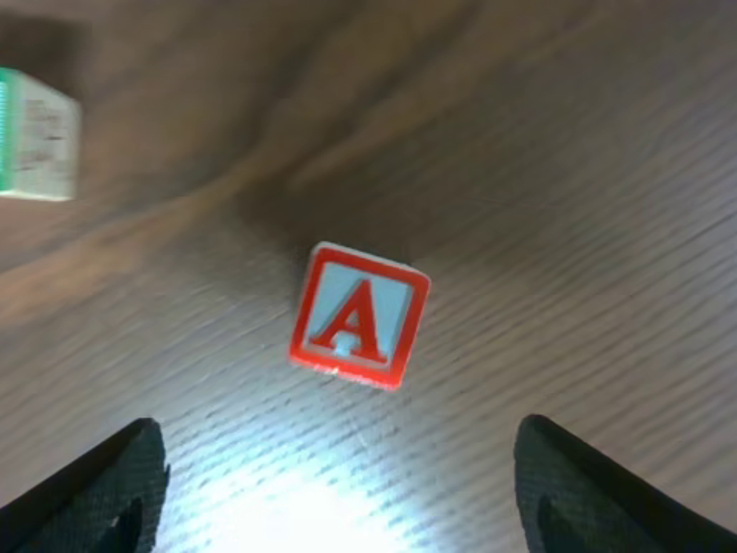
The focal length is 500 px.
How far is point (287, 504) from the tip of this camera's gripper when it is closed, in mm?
75

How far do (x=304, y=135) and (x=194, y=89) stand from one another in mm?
35

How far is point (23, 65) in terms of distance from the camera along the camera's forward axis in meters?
0.138

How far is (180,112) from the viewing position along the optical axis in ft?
0.469

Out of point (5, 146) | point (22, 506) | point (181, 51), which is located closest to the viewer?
point (22, 506)

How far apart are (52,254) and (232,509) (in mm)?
97

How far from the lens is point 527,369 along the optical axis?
159 millimetres

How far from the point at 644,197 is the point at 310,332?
0.362 ft

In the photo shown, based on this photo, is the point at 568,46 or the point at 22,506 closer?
the point at 22,506

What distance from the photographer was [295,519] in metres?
0.157

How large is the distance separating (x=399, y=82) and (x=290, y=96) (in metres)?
0.032

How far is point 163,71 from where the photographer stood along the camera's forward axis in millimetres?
141

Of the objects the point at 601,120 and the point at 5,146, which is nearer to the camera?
the point at 5,146

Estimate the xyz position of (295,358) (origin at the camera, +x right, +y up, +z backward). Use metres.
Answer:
(-0.018, -0.020, -0.122)

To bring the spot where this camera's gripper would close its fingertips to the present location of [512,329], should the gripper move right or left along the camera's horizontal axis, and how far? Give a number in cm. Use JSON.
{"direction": "right", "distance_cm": 5.1}

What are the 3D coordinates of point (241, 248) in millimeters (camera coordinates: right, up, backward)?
(-38, 9, -148)

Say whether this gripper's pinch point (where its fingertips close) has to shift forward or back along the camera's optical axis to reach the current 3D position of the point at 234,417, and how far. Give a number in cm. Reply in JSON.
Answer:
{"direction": "forward", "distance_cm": 5.8}

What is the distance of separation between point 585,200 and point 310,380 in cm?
10.0

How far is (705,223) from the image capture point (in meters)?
0.159

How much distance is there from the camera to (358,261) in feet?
0.399

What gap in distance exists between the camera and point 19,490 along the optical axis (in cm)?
14.9

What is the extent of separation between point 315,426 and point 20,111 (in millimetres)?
118

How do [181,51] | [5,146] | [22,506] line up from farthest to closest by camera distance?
1. [181,51]
2. [5,146]
3. [22,506]

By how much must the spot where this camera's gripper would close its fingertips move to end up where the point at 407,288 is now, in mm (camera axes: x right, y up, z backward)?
(16, 32, -28)

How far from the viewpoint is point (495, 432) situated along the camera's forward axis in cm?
16.0

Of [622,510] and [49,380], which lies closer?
[622,510]

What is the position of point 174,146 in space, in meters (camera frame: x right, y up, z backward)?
(-0.058, 0.039, -0.144)
